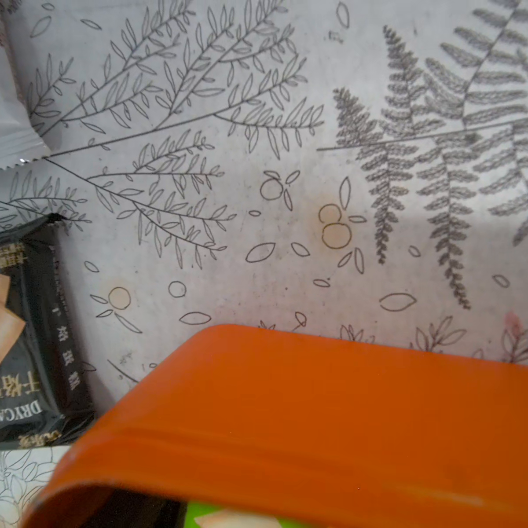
**Question:** move needed by the fingertips to reach the black packet @ column 27, row 404, gripper frame
**Answer:** Left: 85 millimeters, up: 2 millimeters, forward: 9 millimeters

